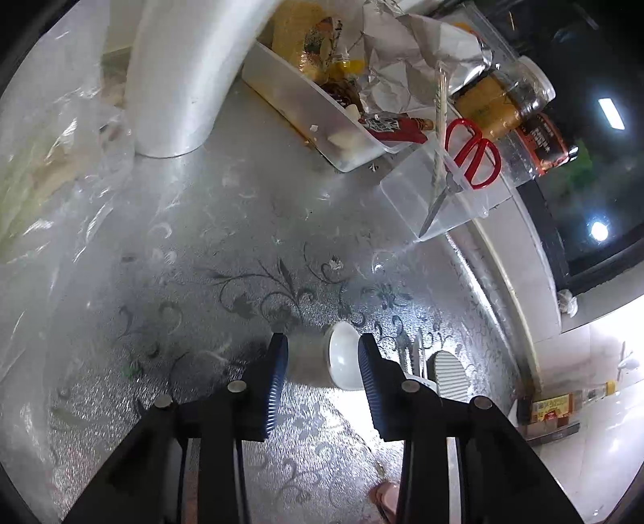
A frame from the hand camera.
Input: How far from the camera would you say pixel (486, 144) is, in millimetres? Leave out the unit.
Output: 223
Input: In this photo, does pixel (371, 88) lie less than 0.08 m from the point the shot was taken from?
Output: nope
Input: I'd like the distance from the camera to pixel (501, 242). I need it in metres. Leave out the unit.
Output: 0.291
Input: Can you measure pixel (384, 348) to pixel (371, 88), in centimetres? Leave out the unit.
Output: 25.1
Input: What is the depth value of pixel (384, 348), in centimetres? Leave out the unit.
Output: 18.1
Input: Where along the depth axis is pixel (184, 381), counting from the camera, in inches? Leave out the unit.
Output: 4.0
